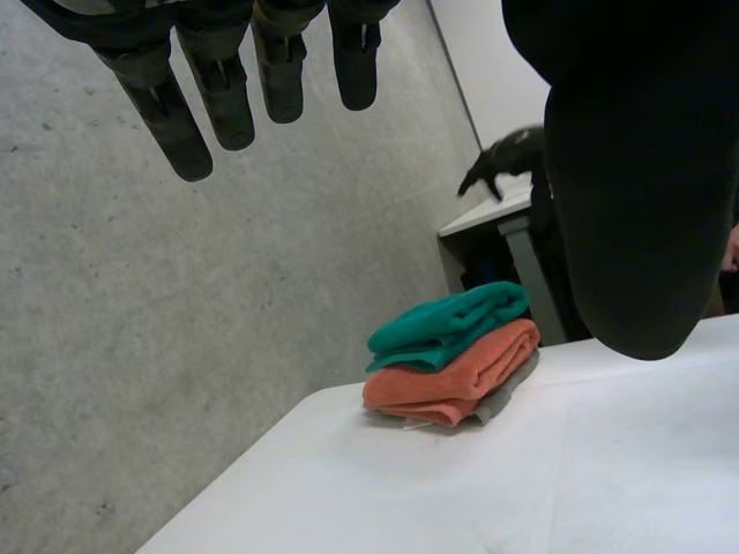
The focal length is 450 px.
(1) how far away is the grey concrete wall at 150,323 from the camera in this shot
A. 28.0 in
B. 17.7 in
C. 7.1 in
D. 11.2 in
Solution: A.
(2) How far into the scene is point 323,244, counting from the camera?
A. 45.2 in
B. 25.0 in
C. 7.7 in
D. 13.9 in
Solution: A.
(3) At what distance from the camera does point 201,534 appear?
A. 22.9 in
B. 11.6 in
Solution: A.
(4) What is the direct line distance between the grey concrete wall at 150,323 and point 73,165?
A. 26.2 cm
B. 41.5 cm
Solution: A.
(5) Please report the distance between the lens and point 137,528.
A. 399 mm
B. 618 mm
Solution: B.
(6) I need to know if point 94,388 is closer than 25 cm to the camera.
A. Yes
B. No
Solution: B.
